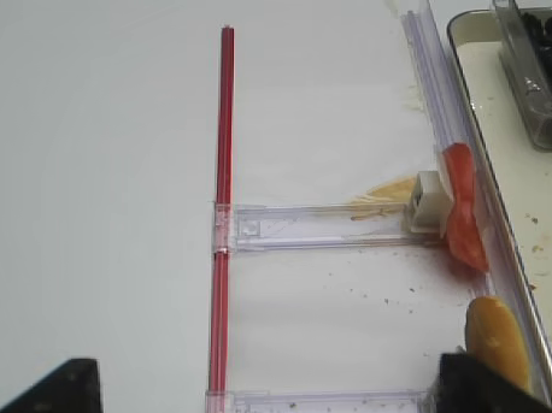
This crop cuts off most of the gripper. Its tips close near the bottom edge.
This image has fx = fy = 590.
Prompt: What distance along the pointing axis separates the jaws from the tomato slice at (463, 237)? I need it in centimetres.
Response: Approximately 23.3 centimeters.

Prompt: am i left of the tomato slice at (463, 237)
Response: Yes.

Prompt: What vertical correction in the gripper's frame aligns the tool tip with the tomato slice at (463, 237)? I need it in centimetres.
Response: Down 4.7 centimeters.

